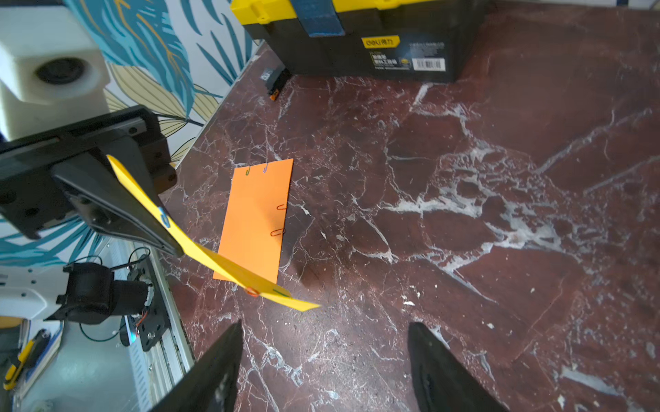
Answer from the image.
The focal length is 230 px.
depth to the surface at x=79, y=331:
58.1 cm
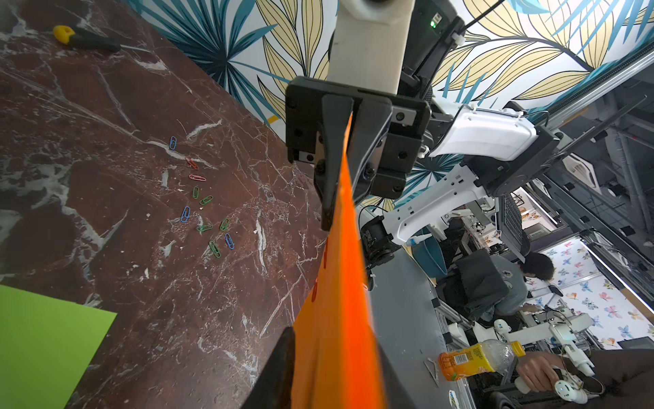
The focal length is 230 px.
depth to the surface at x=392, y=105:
16.2 cm
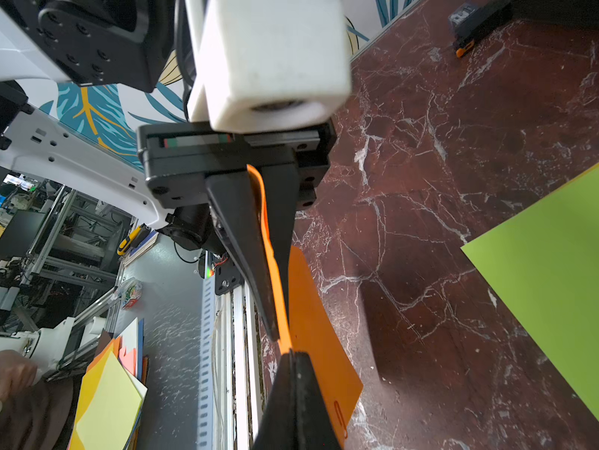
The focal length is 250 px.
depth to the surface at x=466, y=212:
28.7 cm
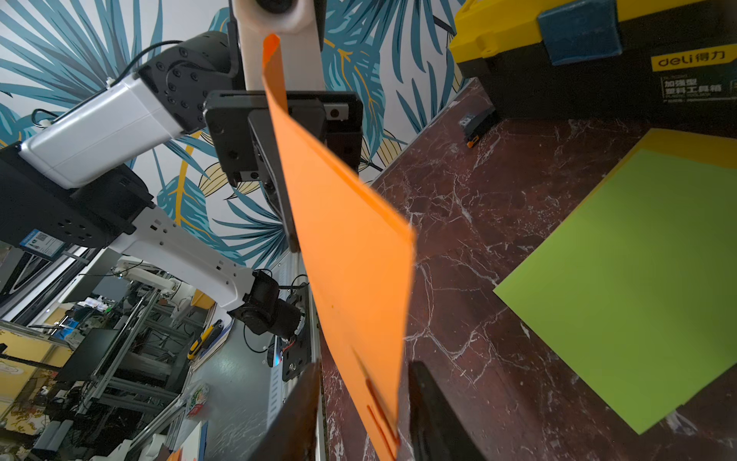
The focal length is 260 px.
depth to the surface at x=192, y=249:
40.3 cm
